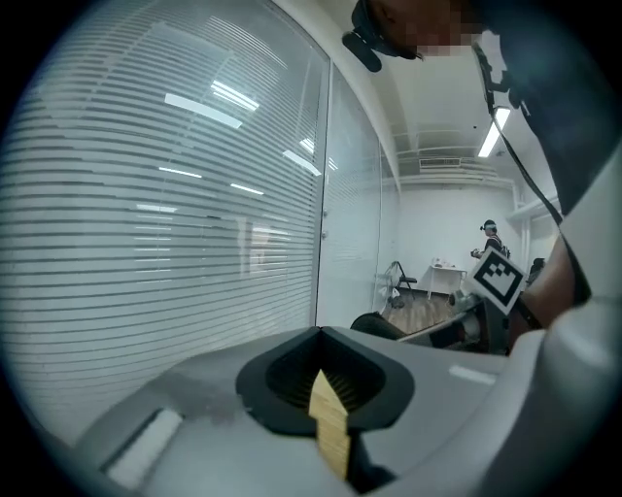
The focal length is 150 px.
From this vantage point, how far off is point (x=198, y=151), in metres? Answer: 0.264 metres.
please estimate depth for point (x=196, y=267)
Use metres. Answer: 0.296 metres.
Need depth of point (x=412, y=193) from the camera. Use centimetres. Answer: 320.0 centimetres.
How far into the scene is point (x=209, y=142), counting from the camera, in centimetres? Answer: 27.8 centimetres.
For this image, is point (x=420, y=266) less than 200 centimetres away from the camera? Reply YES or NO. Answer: NO.
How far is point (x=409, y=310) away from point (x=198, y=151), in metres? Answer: 3.042 metres.
